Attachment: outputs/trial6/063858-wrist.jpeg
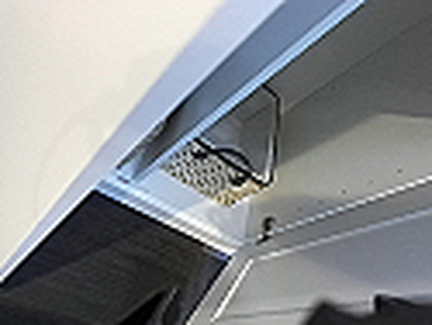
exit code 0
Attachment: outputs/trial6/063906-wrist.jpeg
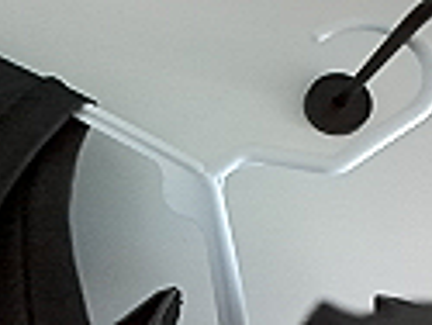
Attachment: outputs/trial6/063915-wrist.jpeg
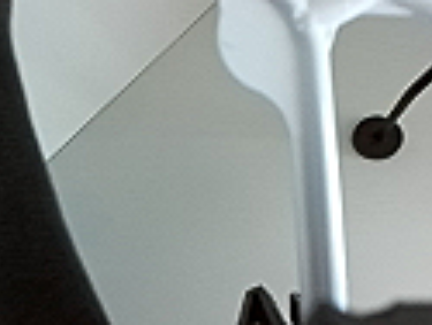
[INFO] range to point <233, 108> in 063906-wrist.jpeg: 196 mm
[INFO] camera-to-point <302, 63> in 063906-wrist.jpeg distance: 202 mm
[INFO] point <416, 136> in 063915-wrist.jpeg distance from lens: 277 mm
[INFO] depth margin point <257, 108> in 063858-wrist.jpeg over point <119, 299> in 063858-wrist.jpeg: 419 mm
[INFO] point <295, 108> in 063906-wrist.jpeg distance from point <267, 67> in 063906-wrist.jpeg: 33 mm
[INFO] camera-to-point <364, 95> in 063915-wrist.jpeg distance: 292 mm
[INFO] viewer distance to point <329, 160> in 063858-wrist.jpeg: 876 mm
